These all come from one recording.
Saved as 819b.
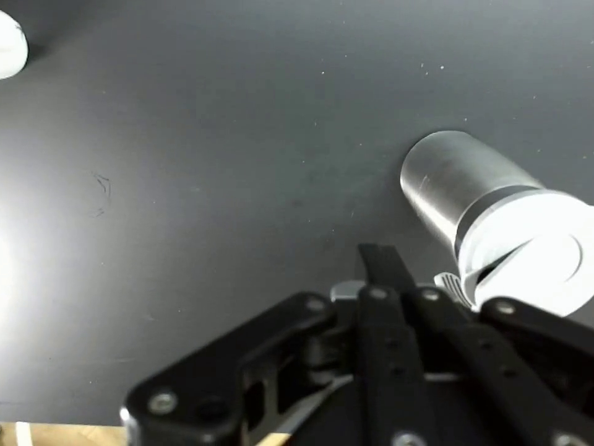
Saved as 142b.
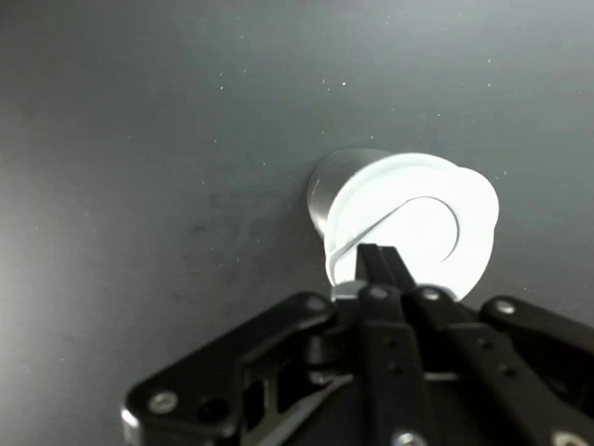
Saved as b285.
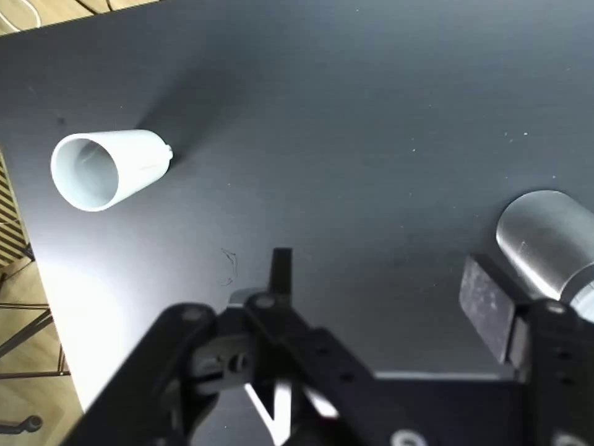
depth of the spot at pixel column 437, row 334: 60.4 cm
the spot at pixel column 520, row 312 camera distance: 12.9 cm
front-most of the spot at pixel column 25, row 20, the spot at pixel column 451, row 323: the spot at pixel column 451, row 323
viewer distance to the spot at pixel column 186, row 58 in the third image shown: 56.3 cm
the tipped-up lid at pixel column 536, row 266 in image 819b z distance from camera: 27.3 cm
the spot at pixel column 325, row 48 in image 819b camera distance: 46.8 cm
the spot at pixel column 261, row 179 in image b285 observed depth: 58.9 cm
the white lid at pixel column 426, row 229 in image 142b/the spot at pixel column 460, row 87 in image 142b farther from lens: the spot at pixel column 460, row 87 in image 142b
